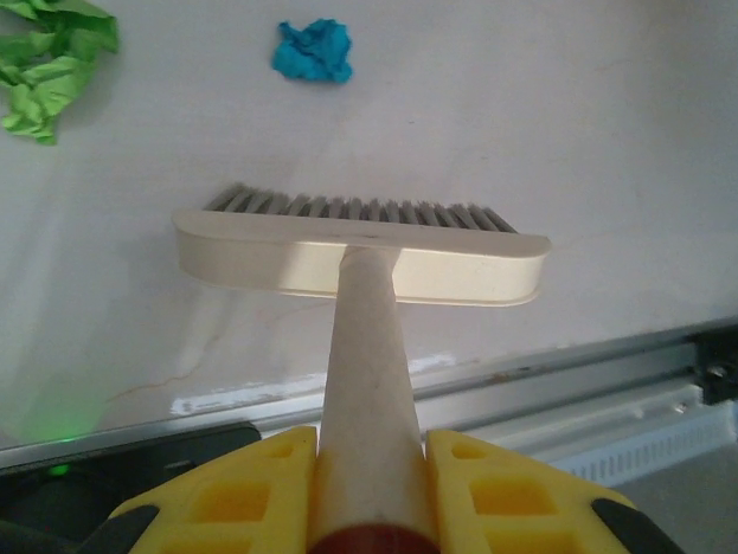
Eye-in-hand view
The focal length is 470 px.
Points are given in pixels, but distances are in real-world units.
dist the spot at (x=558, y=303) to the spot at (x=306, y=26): 263 mm
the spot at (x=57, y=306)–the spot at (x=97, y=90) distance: 108 mm
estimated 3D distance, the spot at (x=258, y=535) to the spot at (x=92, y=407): 219 mm
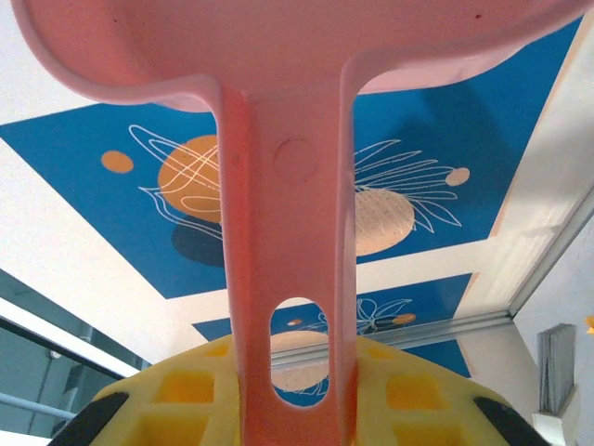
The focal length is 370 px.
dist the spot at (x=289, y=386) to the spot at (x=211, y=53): 976 mm
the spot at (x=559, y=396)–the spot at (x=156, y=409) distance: 388 mm
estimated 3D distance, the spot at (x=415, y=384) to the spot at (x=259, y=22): 106 mm
